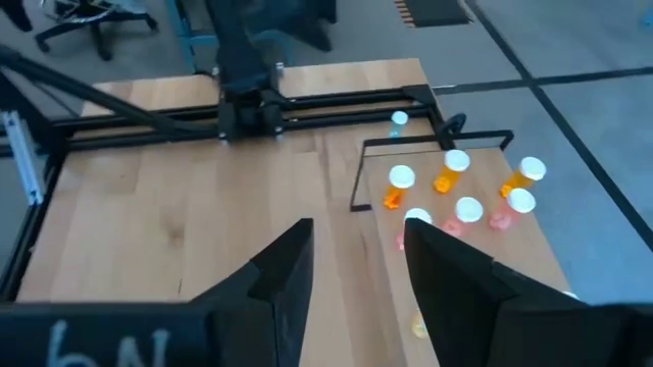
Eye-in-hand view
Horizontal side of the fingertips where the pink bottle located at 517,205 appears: right
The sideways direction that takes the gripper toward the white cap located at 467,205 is right.
